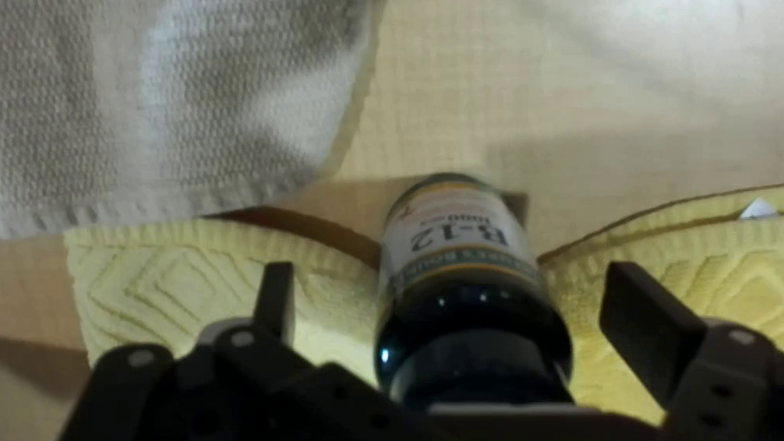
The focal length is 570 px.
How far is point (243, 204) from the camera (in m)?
0.20
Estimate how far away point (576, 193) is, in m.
0.21
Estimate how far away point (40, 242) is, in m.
0.24
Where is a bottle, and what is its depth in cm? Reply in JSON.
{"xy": [474, 347], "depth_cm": 13.4}
